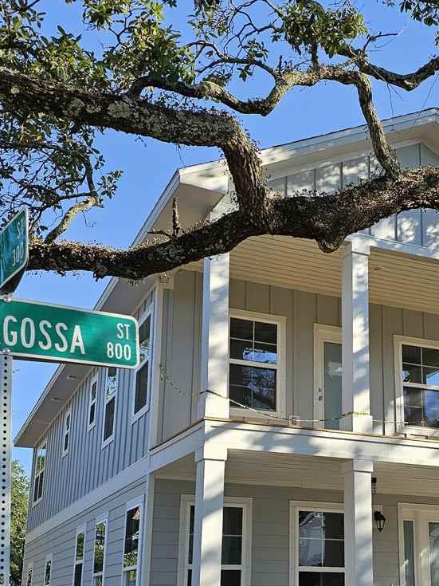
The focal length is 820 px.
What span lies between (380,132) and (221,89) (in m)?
1.51

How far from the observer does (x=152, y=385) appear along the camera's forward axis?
458 inches

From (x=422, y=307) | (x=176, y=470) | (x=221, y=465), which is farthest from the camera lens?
(x=422, y=307)

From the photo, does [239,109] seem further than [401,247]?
No

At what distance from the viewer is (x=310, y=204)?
6502mm

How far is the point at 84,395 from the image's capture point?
17.1m

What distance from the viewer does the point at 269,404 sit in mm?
11933

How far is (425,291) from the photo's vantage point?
41.9 ft

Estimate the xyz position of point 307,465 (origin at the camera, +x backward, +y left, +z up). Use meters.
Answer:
(-10.12, -1.11, -2.17)

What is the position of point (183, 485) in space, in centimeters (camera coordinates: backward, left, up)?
(-1132, 51, -269)

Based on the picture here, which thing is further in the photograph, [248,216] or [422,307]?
[422,307]

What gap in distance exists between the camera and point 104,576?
13071 mm

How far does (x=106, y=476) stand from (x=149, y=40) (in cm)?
872

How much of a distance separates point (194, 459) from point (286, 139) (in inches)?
172

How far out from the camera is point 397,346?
1313cm

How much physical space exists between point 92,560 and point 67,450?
4433 mm

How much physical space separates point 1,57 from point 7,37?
293mm

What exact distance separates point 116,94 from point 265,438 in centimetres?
495

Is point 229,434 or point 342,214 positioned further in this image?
point 229,434

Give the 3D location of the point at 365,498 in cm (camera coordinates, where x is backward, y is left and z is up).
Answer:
(-950, -174, -246)

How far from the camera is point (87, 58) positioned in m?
7.28

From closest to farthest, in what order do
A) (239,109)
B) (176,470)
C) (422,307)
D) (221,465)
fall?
(239,109) → (221,465) → (176,470) → (422,307)

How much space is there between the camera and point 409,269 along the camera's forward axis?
39.5ft
